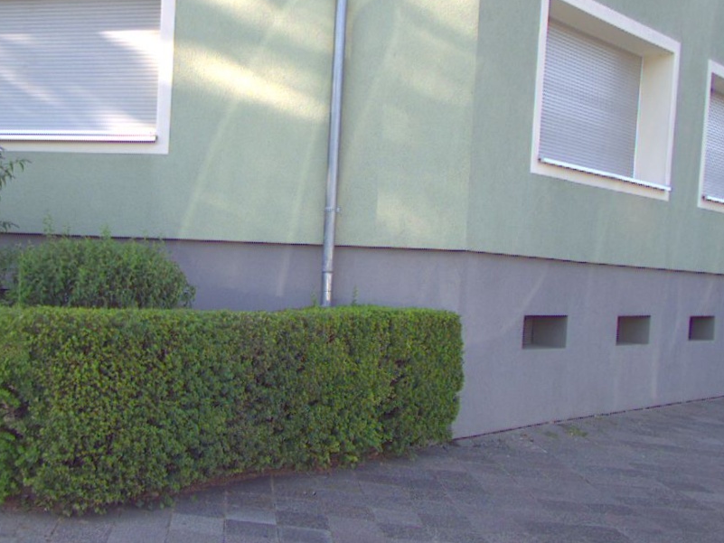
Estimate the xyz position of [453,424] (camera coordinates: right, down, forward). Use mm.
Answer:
(716, 1222, 7745)

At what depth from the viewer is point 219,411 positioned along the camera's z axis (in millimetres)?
5305

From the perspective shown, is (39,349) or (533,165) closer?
(39,349)

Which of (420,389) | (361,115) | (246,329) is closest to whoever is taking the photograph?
(246,329)

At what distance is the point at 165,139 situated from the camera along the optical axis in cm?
814

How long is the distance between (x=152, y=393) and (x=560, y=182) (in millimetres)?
5387

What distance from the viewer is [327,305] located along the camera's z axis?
6.60 meters

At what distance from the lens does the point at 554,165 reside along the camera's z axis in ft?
30.0

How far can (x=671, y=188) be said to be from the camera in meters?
11.2

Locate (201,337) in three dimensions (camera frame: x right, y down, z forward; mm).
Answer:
(-944, 371, 5239)

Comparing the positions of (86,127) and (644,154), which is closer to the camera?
(86,127)

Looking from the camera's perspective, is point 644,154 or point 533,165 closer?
point 533,165

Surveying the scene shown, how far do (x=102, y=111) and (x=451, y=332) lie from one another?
388cm

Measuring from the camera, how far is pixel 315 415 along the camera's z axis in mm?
6200

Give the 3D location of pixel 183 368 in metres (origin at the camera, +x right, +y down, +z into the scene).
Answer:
(-1.03, 0.54, 5.11)

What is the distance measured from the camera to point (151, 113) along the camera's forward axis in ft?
27.9

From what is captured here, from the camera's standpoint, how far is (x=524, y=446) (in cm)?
801

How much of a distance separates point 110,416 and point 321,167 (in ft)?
12.9

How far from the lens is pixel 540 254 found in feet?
30.0

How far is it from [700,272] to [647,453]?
4312 mm

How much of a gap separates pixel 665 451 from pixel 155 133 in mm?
5222

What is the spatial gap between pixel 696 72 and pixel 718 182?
225cm

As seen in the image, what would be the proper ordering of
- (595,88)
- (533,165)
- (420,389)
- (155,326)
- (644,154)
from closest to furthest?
(155,326) → (420,389) → (533,165) → (595,88) → (644,154)
